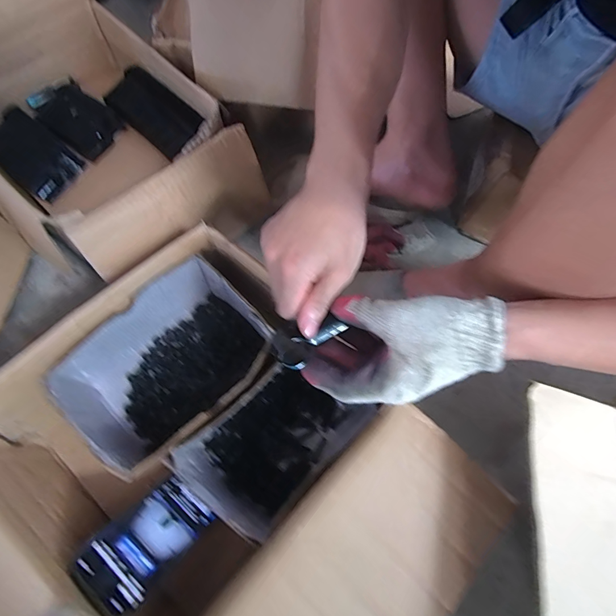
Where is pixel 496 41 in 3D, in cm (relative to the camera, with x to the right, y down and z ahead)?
(22.5, -31.9, 43.3)

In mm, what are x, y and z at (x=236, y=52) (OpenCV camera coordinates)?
(-96, -345, 489)

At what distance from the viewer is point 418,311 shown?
27.1cm

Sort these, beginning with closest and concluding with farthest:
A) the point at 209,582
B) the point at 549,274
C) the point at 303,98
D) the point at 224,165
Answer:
the point at 549,274, the point at 209,582, the point at 224,165, the point at 303,98

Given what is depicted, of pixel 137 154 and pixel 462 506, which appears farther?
pixel 137 154

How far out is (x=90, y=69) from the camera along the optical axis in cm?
62.9

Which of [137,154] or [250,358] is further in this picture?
[137,154]

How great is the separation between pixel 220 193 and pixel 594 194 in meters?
0.421

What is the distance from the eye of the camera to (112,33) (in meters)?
0.583

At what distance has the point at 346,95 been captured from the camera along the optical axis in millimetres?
309

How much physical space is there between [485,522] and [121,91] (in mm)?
765

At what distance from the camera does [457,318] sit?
26.1 centimetres

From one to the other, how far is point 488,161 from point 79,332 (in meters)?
0.564

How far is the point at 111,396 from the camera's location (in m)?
0.450

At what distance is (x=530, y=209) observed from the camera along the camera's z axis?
24.0 cm

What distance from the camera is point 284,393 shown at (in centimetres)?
46.1

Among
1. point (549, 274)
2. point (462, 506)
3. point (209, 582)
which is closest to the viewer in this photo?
point (549, 274)

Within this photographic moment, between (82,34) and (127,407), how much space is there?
23.91 inches

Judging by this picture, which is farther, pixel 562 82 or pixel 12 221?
pixel 12 221

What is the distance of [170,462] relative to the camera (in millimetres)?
357

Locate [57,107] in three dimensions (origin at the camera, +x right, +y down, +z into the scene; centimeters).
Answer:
(-39.9, -31.8, 57.7)

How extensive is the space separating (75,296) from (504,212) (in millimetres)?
629

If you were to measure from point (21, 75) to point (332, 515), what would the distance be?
30.10 inches
